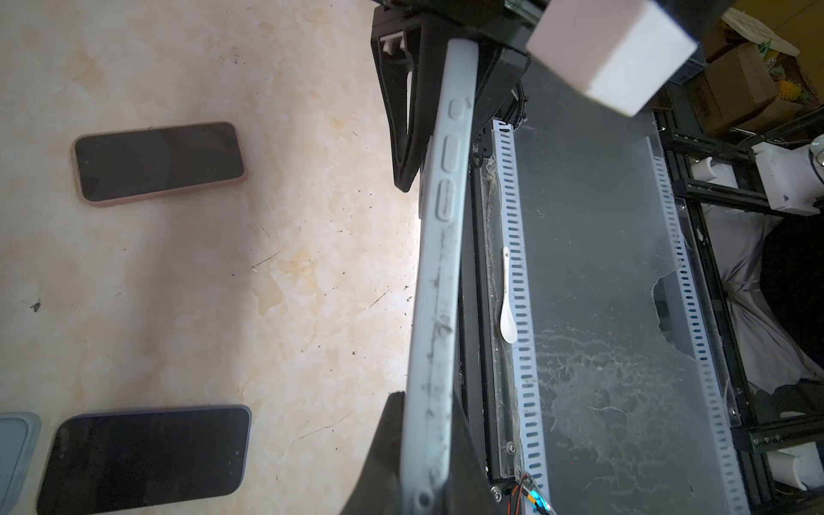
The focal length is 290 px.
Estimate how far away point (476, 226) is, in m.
0.430
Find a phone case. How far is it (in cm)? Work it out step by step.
Location: (439, 268)
Endpoints: (417, 276), (459, 278)
Span in pixels = √((459 - 417)² + (278 - 276)²) = 42 px
Actual span ≈ 1.0 cm
Distance from the camera = focal length × actual span / span in pixels = 290 × 1.0 / 42 = 6.9 cm
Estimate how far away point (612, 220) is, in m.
0.513
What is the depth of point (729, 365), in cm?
51.8
